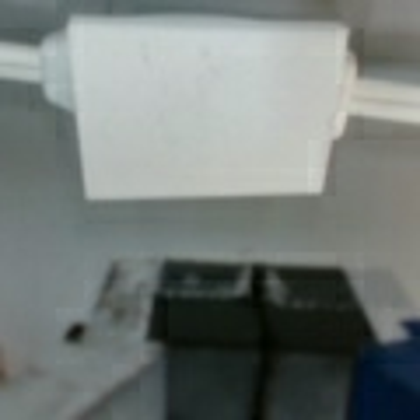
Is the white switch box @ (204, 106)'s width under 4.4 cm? yes
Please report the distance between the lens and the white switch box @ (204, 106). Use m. 0.089 m
